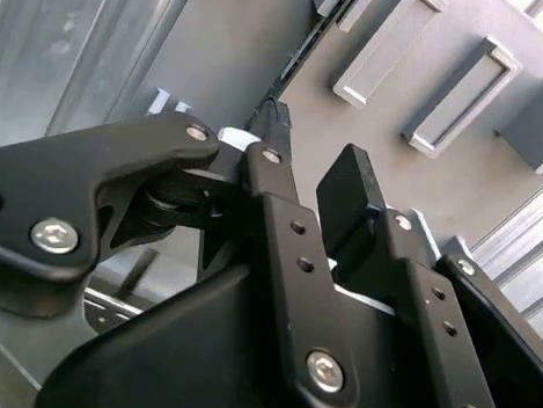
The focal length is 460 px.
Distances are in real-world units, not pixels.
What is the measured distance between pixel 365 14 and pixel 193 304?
0.164 m

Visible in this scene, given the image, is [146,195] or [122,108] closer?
[146,195]

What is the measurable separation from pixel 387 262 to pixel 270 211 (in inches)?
1.37

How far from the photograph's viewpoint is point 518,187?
249 mm

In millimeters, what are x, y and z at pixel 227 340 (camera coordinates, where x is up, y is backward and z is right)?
(-21, -73, -7)

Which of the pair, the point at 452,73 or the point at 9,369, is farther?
the point at 452,73

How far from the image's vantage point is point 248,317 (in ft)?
0.260

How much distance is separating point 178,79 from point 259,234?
14.6cm

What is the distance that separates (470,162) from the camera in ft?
0.787

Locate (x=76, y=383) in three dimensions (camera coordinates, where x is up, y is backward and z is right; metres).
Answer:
(-0.022, -0.058, -0.024)

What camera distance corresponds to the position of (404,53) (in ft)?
0.677

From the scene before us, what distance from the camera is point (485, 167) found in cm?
24.1

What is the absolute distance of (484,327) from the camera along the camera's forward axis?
0.353ft

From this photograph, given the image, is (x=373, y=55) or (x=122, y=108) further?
(x=122, y=108)

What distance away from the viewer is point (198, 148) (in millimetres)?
110

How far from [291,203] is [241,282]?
0.077 feet

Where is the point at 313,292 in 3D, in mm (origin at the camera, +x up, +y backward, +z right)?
(-15, -80, 7)

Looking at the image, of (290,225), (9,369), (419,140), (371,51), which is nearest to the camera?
(9,369)

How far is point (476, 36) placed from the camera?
201mm

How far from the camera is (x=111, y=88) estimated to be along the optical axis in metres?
0.224

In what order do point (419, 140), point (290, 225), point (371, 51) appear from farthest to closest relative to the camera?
point (419, 140)
point (371, 51)
point (290, 225)

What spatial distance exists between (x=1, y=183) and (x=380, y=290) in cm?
8.0

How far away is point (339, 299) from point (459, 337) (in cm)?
2.3
